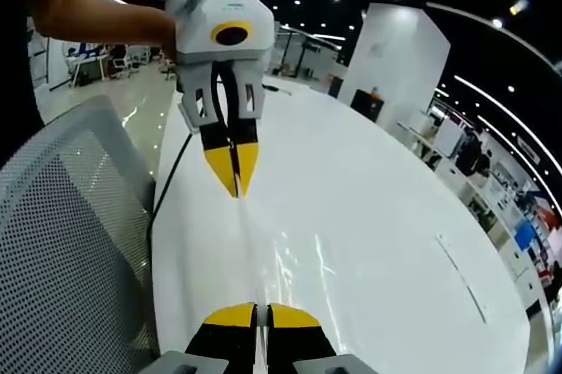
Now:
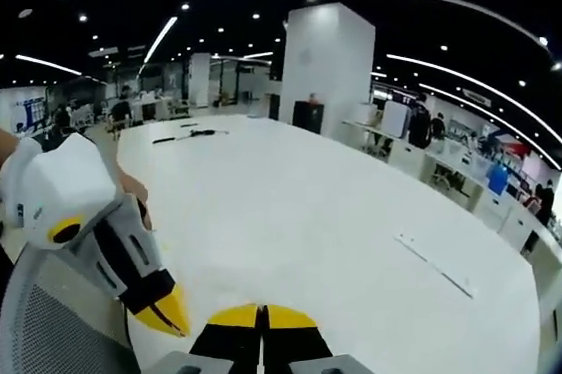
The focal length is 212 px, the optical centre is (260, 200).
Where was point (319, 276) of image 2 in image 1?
[367, 243]
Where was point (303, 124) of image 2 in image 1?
[362, 112]
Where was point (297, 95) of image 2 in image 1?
[360, 84]
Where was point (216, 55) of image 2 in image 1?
[286, 26]
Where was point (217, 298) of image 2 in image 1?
[265, 232]
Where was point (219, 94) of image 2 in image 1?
[281, 63]
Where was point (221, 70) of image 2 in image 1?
[288, 41]
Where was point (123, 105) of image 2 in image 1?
hidden
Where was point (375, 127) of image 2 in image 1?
[427, 139]
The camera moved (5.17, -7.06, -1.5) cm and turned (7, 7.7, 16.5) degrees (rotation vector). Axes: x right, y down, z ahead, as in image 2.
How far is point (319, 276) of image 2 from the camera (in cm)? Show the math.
In image 1: (367, 243)
Lens distortion: too large to triangulate
Depth by eye: about 34.8 cm
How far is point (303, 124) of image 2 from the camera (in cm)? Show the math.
In image 1: (362, 112)
Lens distortion: too large to triangulate
Depth by eye: about 245.1 cm
